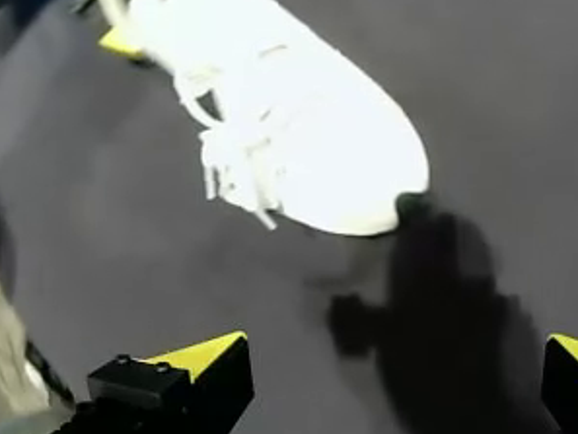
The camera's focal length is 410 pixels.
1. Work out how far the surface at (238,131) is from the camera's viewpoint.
Roughly 20.9 cm.
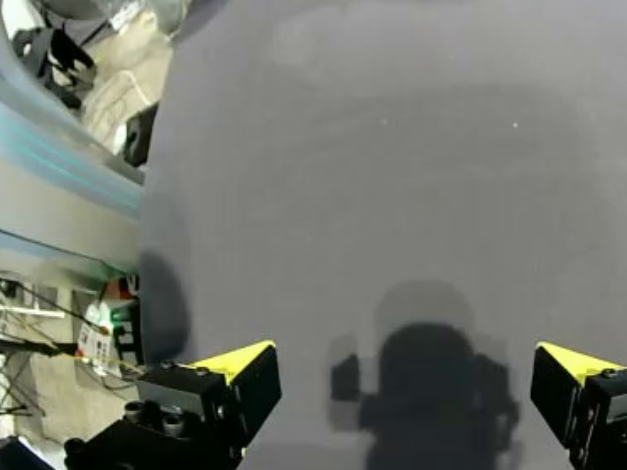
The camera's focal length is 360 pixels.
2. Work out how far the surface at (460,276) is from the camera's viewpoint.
Roughly 23.8 cm.
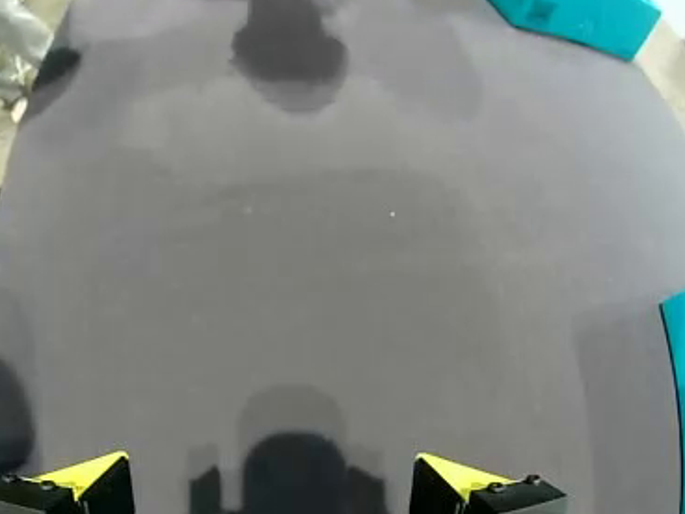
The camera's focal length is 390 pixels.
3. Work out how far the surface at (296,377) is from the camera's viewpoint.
Roughly 24.6 cm.
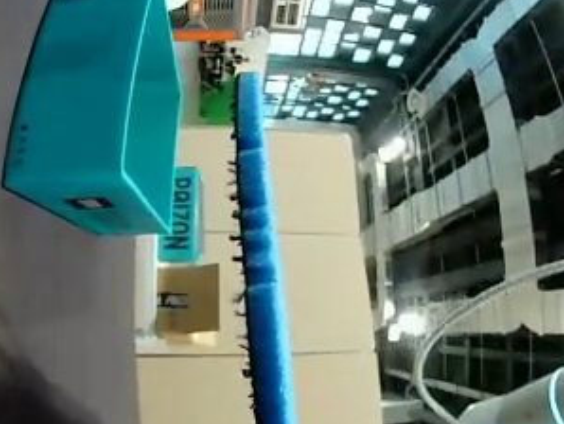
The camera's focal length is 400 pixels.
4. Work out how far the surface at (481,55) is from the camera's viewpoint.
Roughly 584.9 cm.
